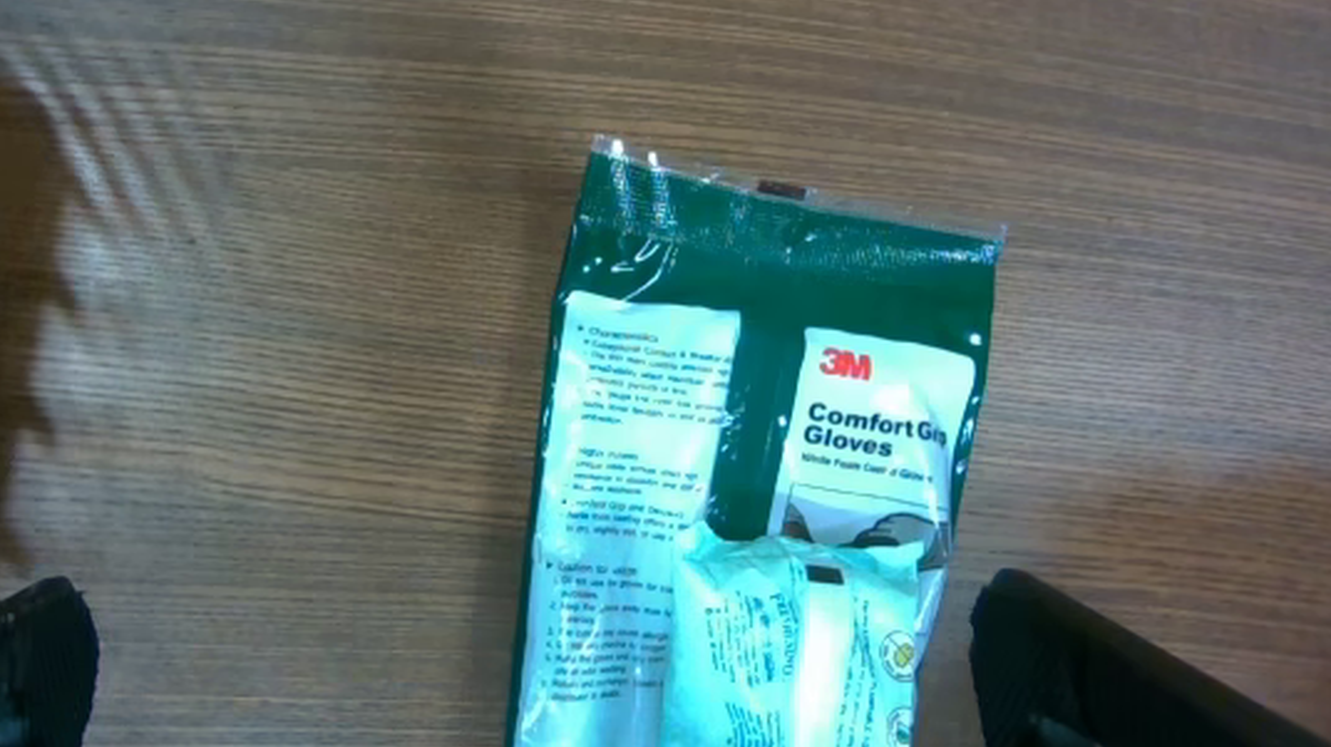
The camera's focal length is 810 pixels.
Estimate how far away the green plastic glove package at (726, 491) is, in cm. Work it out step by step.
Actual size: about 12.8 cm
Opposite edges: (538, 454), (952, 537)
Size in the image = sqrt((952 - 538)^2 + (537 - 454)^2) = 422 px
Distance = focal length * actual size / size in the image = 810 * 12.8 / 422 = 24.6 cm
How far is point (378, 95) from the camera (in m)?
0.244
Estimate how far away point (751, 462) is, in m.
0.236
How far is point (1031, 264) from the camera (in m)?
0.266
